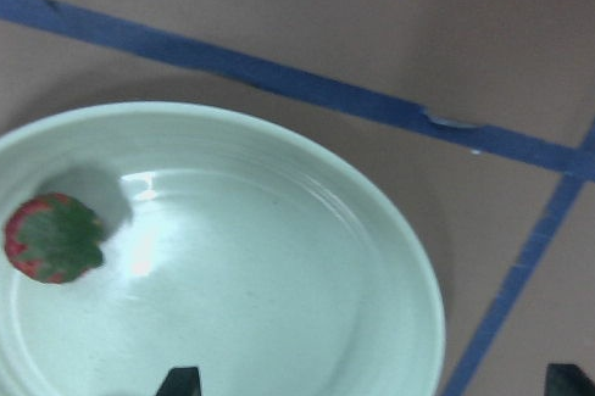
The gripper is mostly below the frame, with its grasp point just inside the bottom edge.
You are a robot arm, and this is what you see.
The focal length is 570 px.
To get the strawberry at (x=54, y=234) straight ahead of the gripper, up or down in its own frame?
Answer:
Up
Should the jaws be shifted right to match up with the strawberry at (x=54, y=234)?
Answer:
Nope
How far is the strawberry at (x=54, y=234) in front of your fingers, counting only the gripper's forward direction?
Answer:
Roughly 3.5 cm
